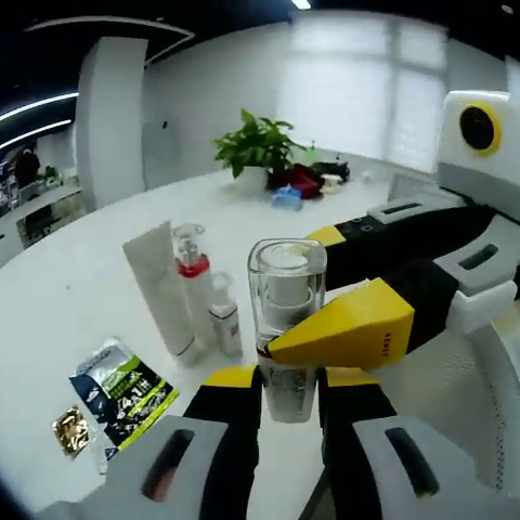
Comparing the potted plant at (256, 151) with the small bottle at (222, 306), the object at greater depth is the potted plant.
A grasp on the small bottle at (222, 306) requires a jaw opening of about 30 mm.
